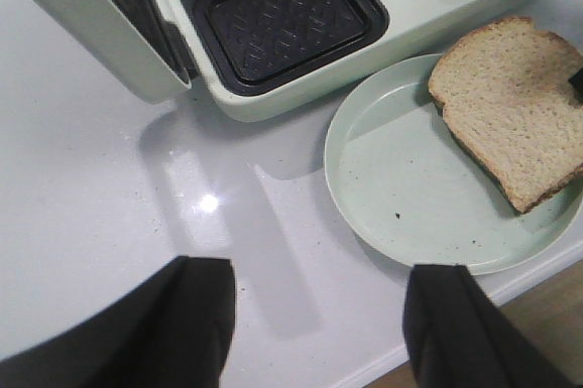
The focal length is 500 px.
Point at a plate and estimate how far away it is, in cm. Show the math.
Pixel: (411, 194)
Edge pixels: (346, 100), (531, 257)
Apparent span = sqrt((531 - 346)**2 + (257 - 100)**2) = 243 px
Actual span ~ 18.0 cm
Distance from the camera = focal length * actual span / apparent span = 500 * 18.0 / 243 = 37.0 cm
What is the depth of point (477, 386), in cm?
7.8
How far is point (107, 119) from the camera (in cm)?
44.7
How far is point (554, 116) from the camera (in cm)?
36.7
